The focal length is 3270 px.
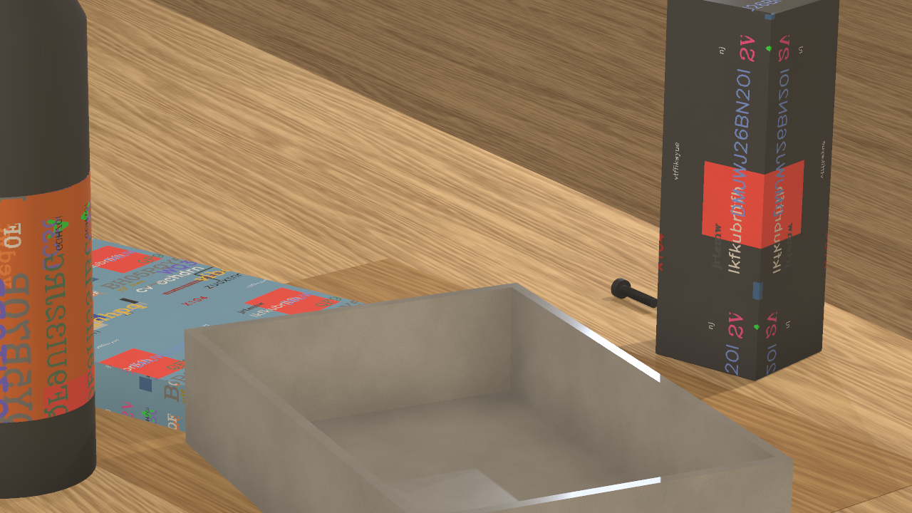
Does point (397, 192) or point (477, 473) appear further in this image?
point (397, 192)

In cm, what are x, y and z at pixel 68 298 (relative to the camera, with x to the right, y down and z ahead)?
(-19.0, 2.0, 159.8)

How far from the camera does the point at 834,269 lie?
12.875ft

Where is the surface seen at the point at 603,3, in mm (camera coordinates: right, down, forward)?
(236, -405, 5219)

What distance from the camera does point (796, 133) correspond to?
1768 mm

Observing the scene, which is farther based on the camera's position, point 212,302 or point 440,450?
point 212,302

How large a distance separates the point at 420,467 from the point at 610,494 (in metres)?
0.202

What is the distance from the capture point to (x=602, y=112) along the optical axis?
15.064ft

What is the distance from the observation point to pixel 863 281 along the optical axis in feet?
12.734

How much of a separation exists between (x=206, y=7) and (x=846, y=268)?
1555mm

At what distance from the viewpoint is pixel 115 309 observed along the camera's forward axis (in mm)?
1810

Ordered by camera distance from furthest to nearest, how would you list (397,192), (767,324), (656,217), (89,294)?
(656,217)
(397,192)
(767,324)
(89,294)

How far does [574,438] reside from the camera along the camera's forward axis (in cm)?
169.2

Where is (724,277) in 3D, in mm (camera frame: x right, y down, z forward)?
(147, 11, 1784)

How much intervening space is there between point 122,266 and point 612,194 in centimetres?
236.4

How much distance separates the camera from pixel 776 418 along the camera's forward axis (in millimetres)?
1733

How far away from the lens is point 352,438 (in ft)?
5.538

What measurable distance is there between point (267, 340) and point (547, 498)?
274mm

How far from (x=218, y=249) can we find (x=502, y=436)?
14.34 inches

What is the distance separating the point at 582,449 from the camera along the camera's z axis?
1.678 m

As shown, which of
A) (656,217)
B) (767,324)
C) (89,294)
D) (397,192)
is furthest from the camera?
(656,217)

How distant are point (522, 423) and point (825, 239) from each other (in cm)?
22.1

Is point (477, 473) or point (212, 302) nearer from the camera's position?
point (477, 473)
